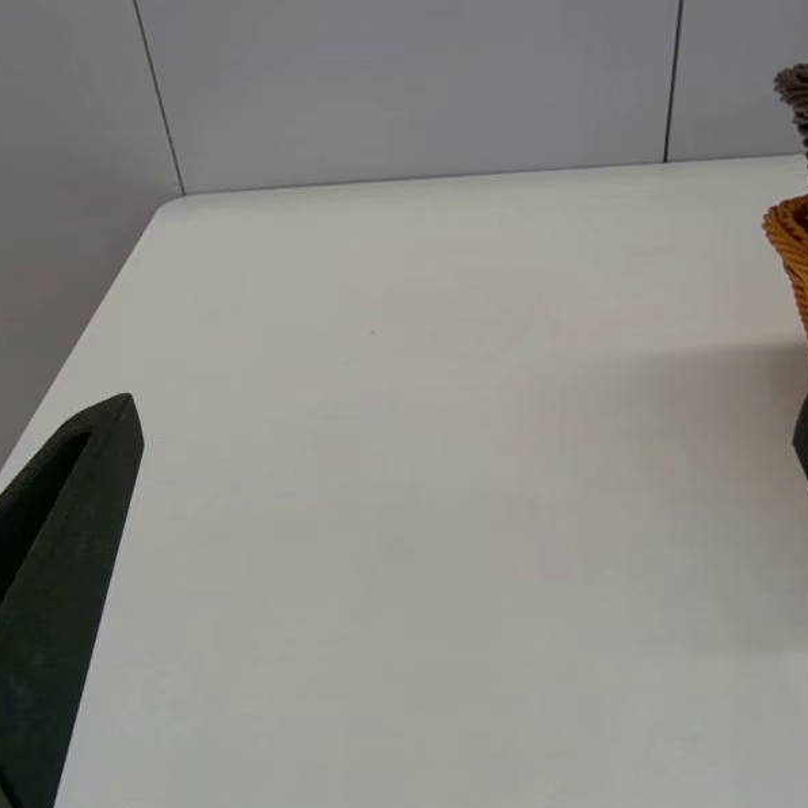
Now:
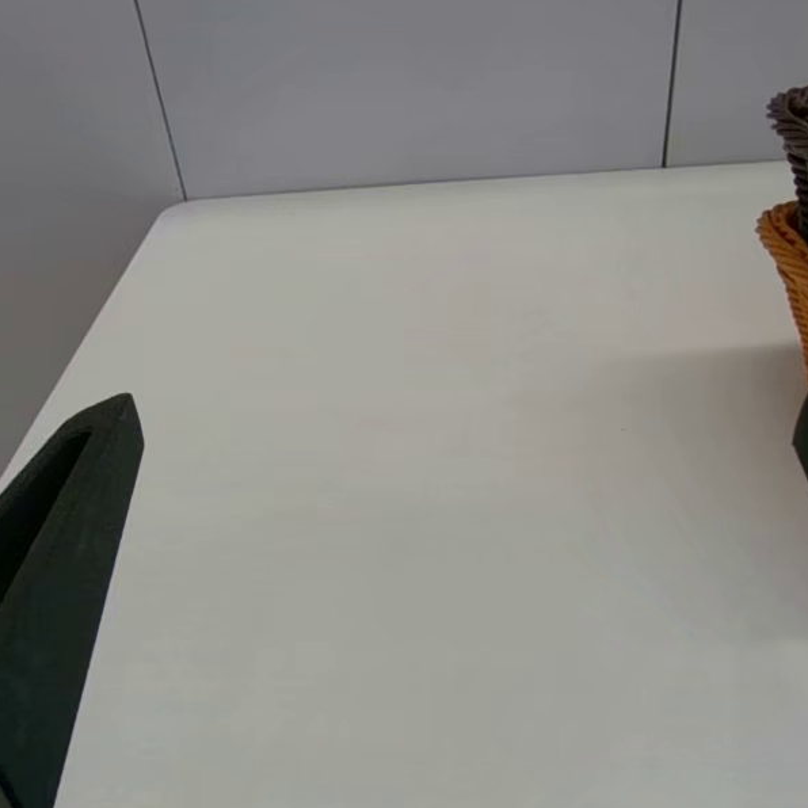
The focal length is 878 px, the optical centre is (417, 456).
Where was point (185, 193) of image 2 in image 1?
[183, 187]
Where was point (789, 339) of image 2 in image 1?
[794, 337]
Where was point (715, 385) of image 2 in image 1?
[717, 384]
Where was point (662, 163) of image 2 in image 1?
[664, 158]
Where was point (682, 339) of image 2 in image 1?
[685, 337]
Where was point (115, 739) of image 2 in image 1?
[110, 741]
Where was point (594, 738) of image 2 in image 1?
[595, 741]
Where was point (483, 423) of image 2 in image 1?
[483, 422]
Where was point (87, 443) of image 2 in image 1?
on the gripper
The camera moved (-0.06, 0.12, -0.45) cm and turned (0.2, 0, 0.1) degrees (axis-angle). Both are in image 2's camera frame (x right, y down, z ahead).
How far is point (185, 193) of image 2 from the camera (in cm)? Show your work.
Match in image 1: (183, 187)
Lens distortion: small
With the camera's turn undone = (183, 187) rotated by (-0.2, 0, -0.1) degrees = (183, 191)
Shift in x = 183 - 185 = -2 px, too small to triangulate
Depth ≈ 71.2 cm
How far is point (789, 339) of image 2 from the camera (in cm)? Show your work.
Match in image 1: (794, 337)
Lens distortion: small
With the camera's turn undone = (794, 337) rotated by (-0.2, 0, -0.1) degrees = (794, 339)
Shift in x = 794 - 789 = 5 px, too small to triangulate
Depth ≈ 50.2 cm
